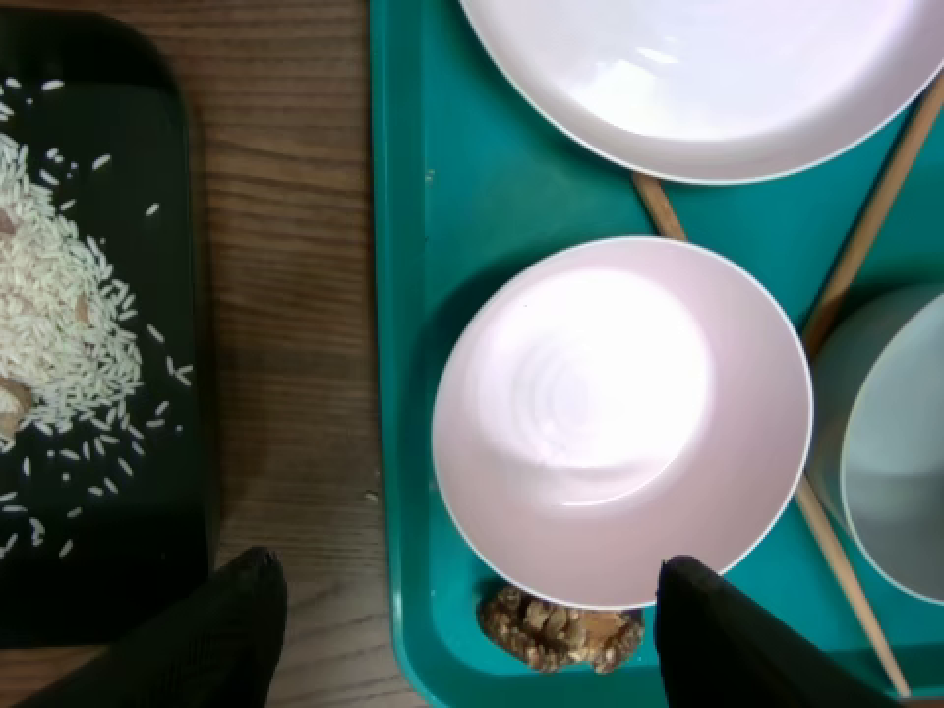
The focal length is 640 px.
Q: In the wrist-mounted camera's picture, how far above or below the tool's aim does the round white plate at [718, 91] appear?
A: Target offset 2.3 inches up.
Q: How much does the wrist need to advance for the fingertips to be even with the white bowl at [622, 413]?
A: Looks like 5.0 inches.
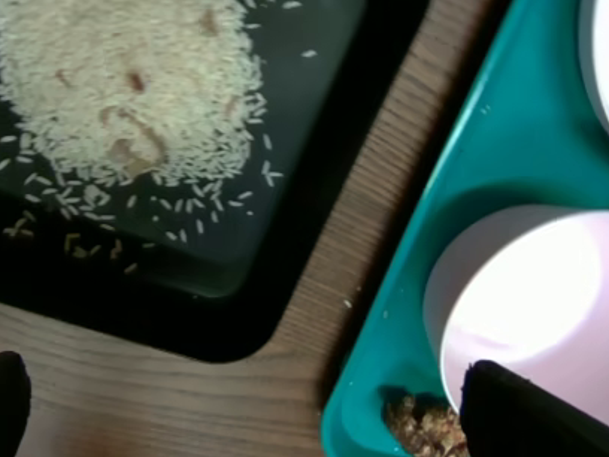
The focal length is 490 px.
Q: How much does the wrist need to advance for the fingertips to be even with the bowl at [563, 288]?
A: Looks like 5.4 inches.
